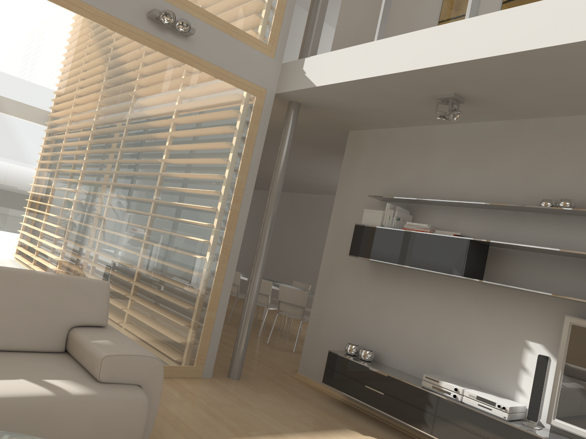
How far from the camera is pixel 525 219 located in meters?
3.88

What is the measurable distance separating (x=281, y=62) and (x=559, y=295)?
3103 millimetres

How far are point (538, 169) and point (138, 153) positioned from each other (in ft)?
10.2

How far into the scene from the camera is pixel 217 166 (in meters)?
4.47

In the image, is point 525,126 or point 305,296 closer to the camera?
point 525,126

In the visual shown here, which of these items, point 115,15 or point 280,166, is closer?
point 115,15

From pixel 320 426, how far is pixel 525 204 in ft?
7.65

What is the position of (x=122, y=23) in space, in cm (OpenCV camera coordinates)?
(-129, -148, 383)

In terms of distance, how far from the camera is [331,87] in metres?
4.29

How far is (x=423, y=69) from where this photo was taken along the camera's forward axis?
11.6 ft

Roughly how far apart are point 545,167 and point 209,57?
2.85m

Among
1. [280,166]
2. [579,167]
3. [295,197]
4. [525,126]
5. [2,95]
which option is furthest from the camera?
[295,197]

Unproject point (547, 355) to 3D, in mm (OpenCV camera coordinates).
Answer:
(1785, 958, 3562)

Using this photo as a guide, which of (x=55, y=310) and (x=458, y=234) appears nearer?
(x=55, y=310)

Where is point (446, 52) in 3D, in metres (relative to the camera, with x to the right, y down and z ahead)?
(1.03, -1.12, 3.39)

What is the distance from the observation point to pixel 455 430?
3.64m

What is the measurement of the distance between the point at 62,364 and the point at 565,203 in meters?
3.33

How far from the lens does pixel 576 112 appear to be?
3.70m

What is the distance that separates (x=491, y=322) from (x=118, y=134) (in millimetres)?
3209

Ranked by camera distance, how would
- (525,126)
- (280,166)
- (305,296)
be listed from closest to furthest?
(525,126) < (280,166) < (305,296)

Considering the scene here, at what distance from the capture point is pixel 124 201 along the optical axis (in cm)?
396

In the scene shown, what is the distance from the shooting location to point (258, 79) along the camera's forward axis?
184 inches

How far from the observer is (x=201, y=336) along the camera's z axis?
14.8 feet
